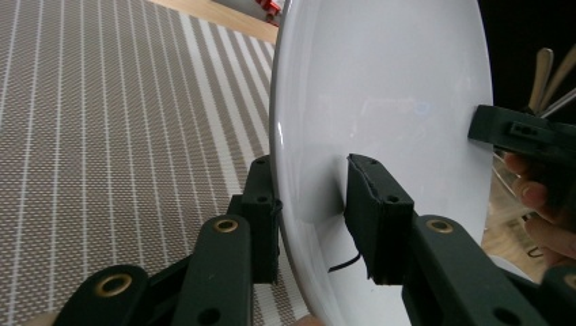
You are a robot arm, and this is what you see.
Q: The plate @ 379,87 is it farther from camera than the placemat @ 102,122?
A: No.
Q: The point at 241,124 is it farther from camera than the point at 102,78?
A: Yes.
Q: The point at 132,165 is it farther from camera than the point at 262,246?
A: Yes.
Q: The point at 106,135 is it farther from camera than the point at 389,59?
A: Yes.
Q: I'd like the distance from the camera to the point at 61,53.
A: 21.0 cm.
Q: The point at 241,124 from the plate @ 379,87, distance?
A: 14.8 cm.
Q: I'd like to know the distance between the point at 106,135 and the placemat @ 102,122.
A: 1.0 cm.
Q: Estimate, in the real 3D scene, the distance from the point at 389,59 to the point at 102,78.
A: 20.0 cm.
